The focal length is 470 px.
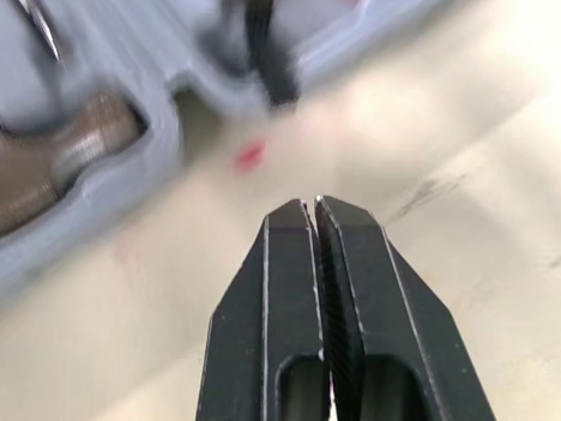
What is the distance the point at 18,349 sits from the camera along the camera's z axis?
0.12 metres

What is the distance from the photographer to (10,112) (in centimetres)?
12.2

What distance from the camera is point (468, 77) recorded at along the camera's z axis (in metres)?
0.12

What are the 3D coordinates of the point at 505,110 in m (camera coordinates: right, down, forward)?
(0.059, -0.026, 0.123)

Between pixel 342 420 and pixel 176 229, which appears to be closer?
pixel 342 420

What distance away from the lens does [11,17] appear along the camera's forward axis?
0.13 m

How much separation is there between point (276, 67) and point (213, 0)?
0.03 meters

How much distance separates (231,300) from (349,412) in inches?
0.85

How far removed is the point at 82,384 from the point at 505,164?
0.12m

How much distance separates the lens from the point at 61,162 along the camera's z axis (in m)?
0.12

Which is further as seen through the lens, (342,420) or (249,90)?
(249,90)

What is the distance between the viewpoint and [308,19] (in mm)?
121

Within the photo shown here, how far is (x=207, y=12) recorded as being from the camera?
12.1 cm

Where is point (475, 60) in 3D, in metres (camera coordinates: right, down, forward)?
(0.053, -0.041, 0.126)

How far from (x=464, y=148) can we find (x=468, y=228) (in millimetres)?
21

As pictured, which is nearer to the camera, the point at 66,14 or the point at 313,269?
the point at 313,269

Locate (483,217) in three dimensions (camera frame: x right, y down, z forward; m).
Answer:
(0.050, 0.002, 0.118)

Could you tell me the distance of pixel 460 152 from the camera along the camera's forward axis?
0.12m

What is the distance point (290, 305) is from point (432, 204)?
6.8cm

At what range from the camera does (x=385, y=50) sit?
12.7cm

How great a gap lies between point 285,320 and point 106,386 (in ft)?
0.25
